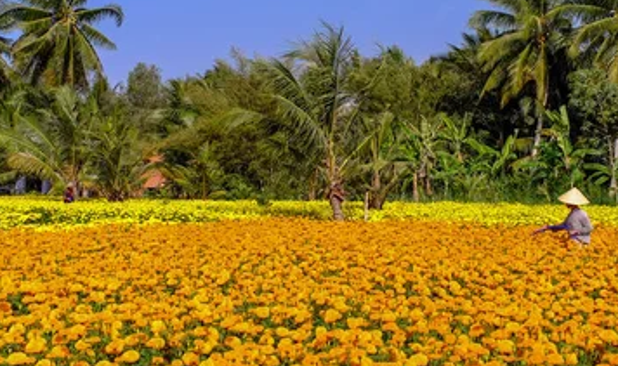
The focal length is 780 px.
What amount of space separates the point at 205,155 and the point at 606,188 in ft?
38.8

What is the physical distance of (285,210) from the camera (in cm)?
1587

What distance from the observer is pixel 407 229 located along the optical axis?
10588 mm

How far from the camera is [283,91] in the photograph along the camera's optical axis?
520 inches

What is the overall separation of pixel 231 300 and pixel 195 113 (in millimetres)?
24839

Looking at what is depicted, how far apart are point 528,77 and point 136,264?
20.8 metres

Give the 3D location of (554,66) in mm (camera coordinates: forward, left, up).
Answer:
(27179, -8766, 4150)

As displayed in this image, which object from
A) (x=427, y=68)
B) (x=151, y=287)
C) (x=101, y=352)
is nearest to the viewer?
(x=101, y=352)

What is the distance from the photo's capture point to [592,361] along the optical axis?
3752mm

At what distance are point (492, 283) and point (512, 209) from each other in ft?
30.3

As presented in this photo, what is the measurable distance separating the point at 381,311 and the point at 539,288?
128cm

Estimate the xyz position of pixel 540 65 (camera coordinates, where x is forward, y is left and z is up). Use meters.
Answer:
(25.05, -7.61, 3.88)

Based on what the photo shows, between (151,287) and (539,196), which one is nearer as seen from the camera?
(151,287)

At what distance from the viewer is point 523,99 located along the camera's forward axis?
88.1ft

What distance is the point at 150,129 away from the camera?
36543mm

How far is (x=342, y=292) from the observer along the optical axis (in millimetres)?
5513

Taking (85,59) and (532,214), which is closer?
(532,214)

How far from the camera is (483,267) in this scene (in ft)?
21.0

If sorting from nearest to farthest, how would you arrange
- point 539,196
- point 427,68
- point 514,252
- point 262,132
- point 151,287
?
point 151,287
point 514,252
point 539,196
point 262,132
point 427,68

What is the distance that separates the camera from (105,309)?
504 cm

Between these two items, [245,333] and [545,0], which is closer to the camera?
[245,333]

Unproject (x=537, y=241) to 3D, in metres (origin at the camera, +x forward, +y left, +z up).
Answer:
(8.41, -2.50, -0.65)

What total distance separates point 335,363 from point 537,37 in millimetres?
24325
